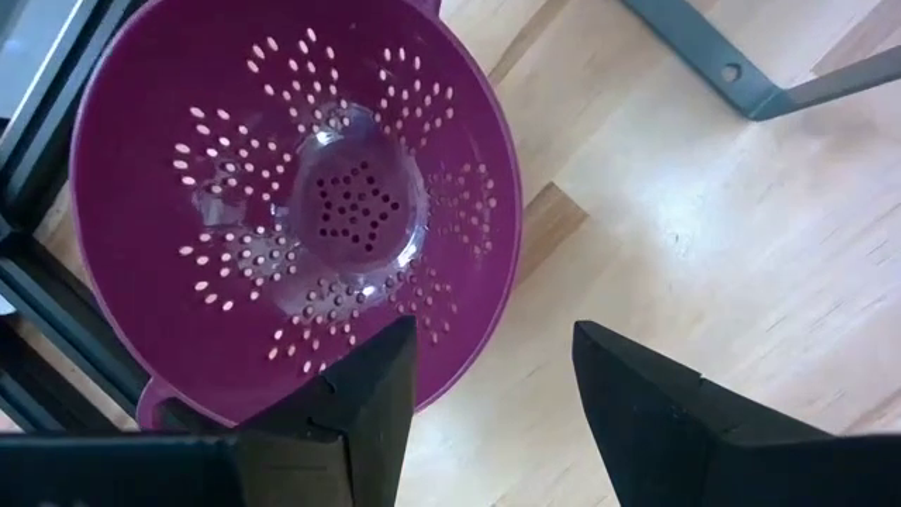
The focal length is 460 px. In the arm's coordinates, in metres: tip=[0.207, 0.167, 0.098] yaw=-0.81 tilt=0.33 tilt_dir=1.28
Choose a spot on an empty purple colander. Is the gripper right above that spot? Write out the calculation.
Empty purple colander: pixel (297, 211)
Where the gripper would land: (514, 288)
Error right in the image ≈ -0.093 m
Error up in the image ≈ 0.034 m
Image right, in the arm's axes = (cos(yaw), sin(yaw)) = (cos(-0.81), sin(-0.81)) = (0.689, -0.724)
Image up, in the arm's axes = (-sin(yaw), cos(yaw)) = (0.724, 0.689)
Move = error right × image right + error up × image up = -0.093 × (0.689, -0.724) + 0.034 × (0.724, 0.689) = (-0.039, 0.091) m
Target = tip + move = (0.207, 0.167) + (-0.039, 0.091) = (0.168, 0.258) m
Length of the move = √((-0.039)² + 0.091²) = 0.099 m
Lined up (within 0.02 m)? 0.099 ≥ 0.02, so no
